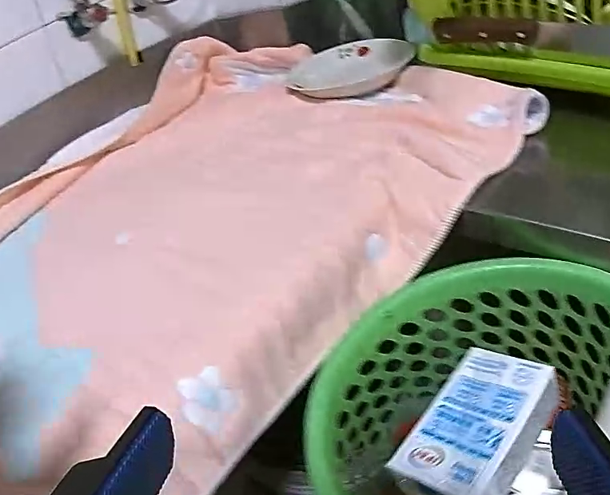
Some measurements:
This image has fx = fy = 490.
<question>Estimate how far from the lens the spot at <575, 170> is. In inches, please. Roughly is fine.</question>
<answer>about 15 inches</answer>
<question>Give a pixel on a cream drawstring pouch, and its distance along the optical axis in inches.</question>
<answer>not visible</answer>
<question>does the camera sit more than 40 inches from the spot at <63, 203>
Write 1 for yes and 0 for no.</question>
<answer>0</answer>
